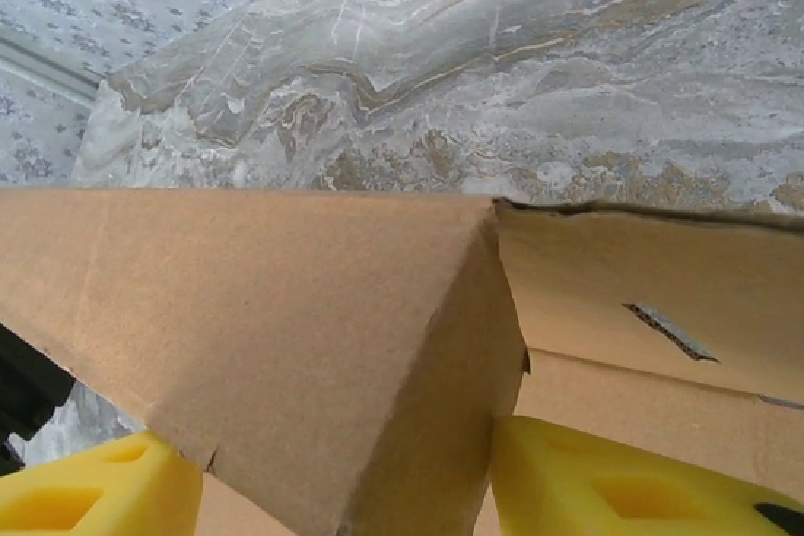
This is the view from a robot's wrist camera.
viewer distance to the cardboard at pixel column 323, row 346:
2.8 inches.
gripper-frame up/down to the cardboard at pixel column 323, row 346:
Up by 1.1 inches.
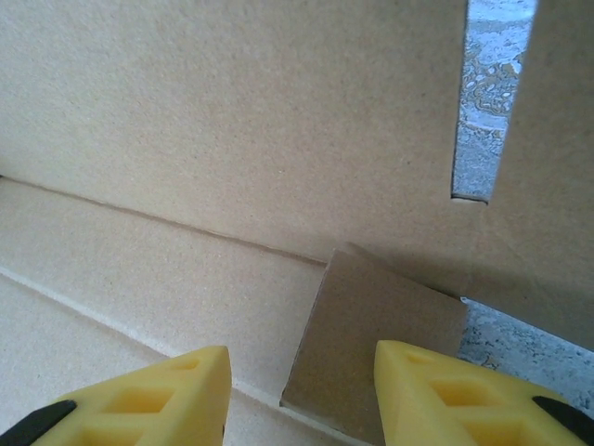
viewer distance to the cardboard at pixel column 366, row 306:
4.1 inches.
